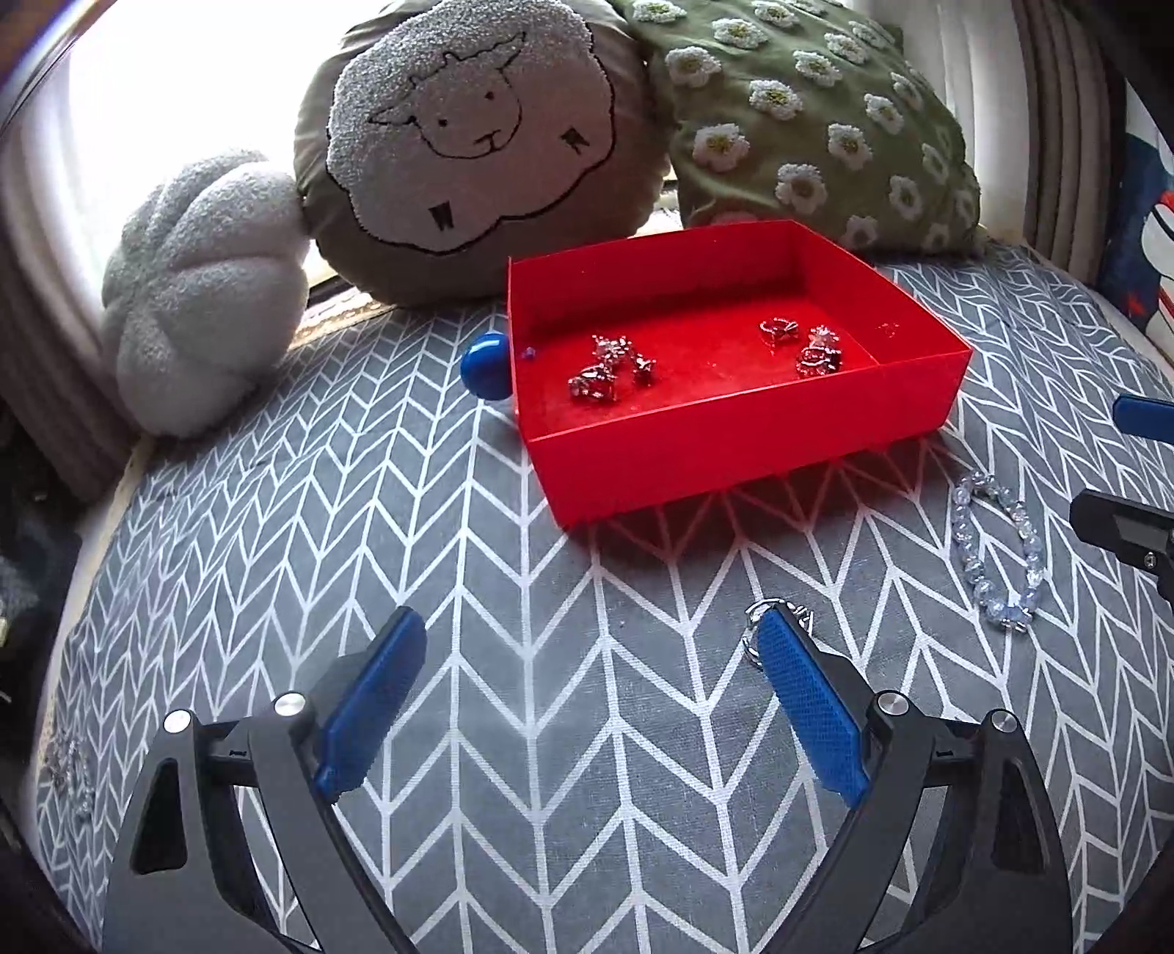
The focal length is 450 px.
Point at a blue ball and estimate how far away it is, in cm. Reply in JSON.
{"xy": [485, 364], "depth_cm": 20.8}
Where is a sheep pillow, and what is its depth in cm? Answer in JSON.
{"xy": [470, 140], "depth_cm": 26.1}
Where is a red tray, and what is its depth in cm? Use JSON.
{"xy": [742, 456], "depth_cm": 16.8}
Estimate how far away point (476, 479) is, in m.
0.217
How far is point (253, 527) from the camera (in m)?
0.227
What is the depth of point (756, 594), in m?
0.151
